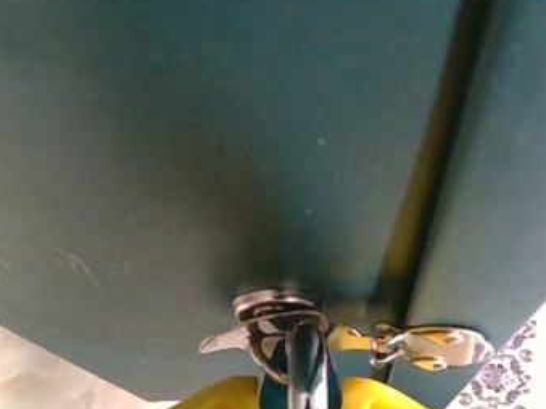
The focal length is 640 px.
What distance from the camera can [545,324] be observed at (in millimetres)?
682

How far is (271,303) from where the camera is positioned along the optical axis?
0.269 feet

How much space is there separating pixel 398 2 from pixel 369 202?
0.98 inches

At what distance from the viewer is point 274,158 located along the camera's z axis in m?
0.057

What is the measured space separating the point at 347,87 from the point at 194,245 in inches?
1.34

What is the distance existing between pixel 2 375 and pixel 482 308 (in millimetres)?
117

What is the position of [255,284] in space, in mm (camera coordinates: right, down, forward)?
(-2, 10, 81)

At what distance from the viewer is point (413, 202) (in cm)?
6.0

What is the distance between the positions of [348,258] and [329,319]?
1.7 cm

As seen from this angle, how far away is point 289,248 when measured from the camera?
72mm

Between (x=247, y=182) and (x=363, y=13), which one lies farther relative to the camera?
(x=247, y=182)

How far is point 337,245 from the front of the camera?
0.227 feet

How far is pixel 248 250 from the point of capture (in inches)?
2.90

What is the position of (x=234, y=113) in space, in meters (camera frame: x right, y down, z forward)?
(-0.003, -0.007, 0.052)

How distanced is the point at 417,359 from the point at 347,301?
0.055 ft

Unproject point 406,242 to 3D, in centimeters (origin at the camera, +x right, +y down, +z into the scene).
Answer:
(1.4, 0.4, 6.7)

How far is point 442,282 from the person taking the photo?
0.074 meters

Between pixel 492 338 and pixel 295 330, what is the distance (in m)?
0.030

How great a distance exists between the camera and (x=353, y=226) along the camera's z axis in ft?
0.215
